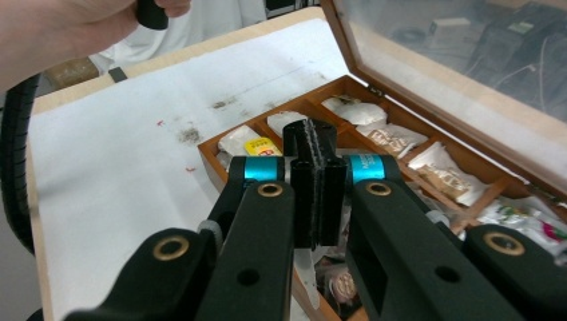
camera depth of the surface at (281,216) = 6.7 cm
deeper of the surface at (405,28) and the surface at (206,261) = the surface at (405,28)
the surface at (375,301)/the surface at (336,35) closer to camera = the surface at (375,301)
the surface at (405,28) ↔ the surface at (281,216) distance = 19.2 cm
camera-to-surface at (411,131) distance = 28.8 cm
the surface at (206,261)–the surface at (336,35) distance = 28.5 cm
distance from camera to the surface at (367,198) = 7.3 cm
